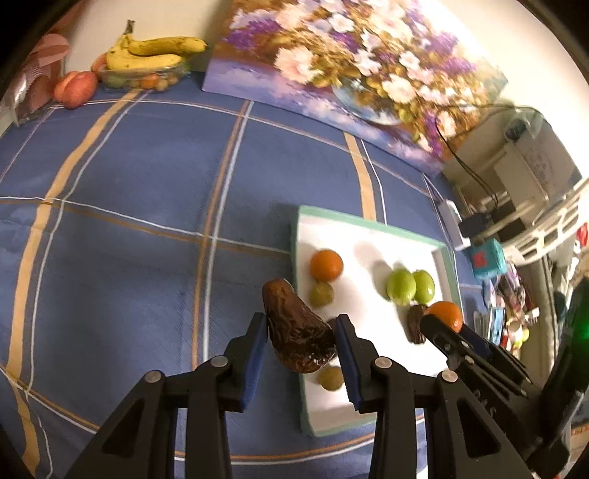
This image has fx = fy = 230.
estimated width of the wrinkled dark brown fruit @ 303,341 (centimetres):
2.7
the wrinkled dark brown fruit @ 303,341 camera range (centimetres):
10.4
